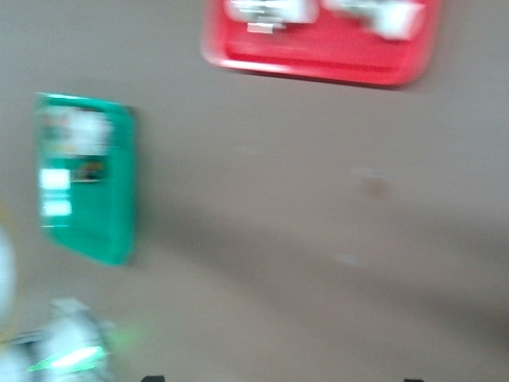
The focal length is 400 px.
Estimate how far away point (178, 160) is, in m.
0.746
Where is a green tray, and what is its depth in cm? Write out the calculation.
Location: (84, 134)
Edge pixels: (84, 98), (84, 254)
Span in the image = 254 - 98 = 156 px
True span ≈ 33.3 cm
Depth = focal length × true span / span in the image = 400 × 33.3 / 156 = 85.4 cm
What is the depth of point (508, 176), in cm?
47.8
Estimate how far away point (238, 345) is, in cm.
75.4
